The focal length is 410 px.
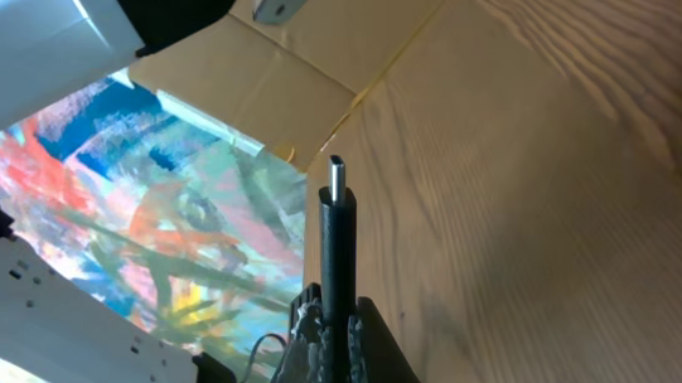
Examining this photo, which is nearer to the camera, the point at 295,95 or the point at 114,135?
the point at 295,95

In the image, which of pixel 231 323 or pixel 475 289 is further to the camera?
pixel 231 323

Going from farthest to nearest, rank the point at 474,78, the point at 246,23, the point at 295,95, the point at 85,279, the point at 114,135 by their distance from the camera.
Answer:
the point at 85,279
the point at 114,135
the point at 295,95
the point at 246,23
the point at 474,78

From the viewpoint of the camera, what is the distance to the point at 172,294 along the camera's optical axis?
1.176 meters

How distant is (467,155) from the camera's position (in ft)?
1.445

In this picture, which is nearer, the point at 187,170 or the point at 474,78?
the point at 474,78

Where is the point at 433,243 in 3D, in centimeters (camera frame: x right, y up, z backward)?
(9.4, -5.3, -42.3)

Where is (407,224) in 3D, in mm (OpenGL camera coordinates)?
(76, -38, -474)

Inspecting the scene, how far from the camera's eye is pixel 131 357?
1.060 feet

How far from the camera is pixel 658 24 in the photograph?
1.037 ft

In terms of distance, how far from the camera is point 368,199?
0.581 metres

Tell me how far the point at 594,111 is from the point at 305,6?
504mm

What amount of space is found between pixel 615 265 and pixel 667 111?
0.369 feet

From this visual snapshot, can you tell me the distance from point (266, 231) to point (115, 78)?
473 millimetres

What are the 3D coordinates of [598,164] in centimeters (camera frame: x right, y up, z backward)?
(19.0, 2.0, -30.6)

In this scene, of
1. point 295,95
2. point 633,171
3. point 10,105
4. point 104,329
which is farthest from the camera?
point 295,95

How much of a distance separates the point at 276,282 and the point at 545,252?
2.967 feet

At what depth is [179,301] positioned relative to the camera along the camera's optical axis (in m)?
1.200

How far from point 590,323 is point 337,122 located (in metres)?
0.623

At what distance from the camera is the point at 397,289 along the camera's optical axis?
0.437m

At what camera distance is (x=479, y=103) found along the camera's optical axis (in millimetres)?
462

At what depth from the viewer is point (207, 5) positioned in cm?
19.6

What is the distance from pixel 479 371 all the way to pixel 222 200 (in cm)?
75.9
